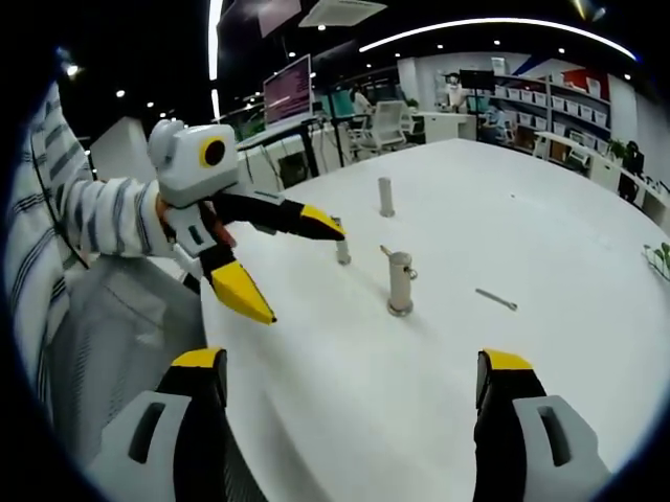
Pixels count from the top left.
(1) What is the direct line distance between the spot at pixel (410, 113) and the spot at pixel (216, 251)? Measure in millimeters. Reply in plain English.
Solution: Straight-line distance, the spot at pixel (410, 113) to the spot at pixel (216, 251): 4013 millimeters.
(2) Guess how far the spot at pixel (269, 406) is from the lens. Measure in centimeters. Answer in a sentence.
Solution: The depth of the spot at pixel (269, 406) is 15.3 centimeters.
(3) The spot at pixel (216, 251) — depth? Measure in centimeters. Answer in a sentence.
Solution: Along the camera's viewing axis, the spot at pixel (216, 251) is 13.4 centimeters out.
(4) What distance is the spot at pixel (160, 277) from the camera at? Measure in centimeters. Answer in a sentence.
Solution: In camera coordinates, the spot at pixel (160, 277) has a depth of 23.7 centimeters.
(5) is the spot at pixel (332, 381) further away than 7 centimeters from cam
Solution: Yes.
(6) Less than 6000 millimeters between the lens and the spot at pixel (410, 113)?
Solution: Yes.
